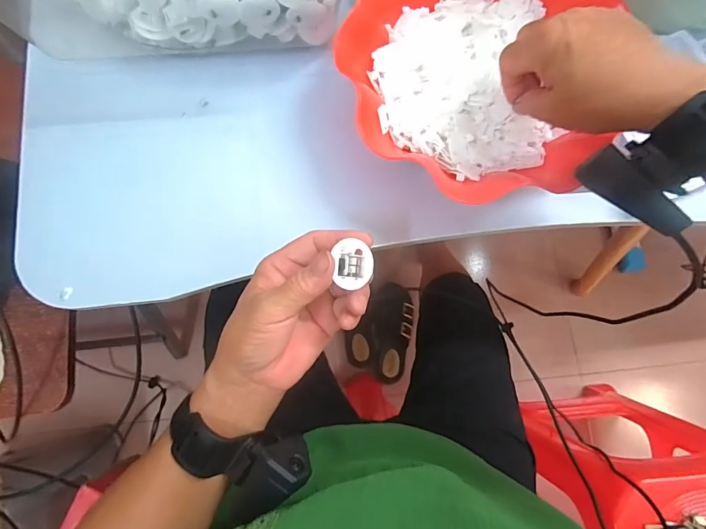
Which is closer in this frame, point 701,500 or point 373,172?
point 373,172

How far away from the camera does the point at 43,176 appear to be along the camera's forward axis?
0.35 m

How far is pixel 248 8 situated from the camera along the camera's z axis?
32.0 cm

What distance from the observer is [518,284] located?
1.05 m

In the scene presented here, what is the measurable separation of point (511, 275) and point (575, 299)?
156 millimetres

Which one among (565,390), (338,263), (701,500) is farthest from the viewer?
(565,390)

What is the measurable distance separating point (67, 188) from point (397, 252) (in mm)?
746

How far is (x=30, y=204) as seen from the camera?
34.7 cm

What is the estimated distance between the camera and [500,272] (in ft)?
3.58

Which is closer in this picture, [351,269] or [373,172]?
[351,269]

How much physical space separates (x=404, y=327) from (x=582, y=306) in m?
0.44

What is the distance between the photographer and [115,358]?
100.9 cm

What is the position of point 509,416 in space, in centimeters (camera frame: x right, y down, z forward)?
(20.4, 19.8, 52.8)

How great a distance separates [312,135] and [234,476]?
0.931ft

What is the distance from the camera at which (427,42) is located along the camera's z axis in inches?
13.57

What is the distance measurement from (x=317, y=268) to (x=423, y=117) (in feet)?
0.55

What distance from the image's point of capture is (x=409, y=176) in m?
0.36

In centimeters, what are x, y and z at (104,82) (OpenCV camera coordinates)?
(-22.2, -16.3, 36.2)

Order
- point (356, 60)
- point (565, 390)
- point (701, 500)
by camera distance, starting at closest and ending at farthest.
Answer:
point (356, 60) < point (701, 500) < point (565, 390)

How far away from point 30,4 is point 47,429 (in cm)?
92.1

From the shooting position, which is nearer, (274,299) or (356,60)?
(274,299)

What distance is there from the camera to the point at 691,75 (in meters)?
0.21

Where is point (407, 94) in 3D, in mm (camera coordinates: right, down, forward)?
(46, -143, 341)
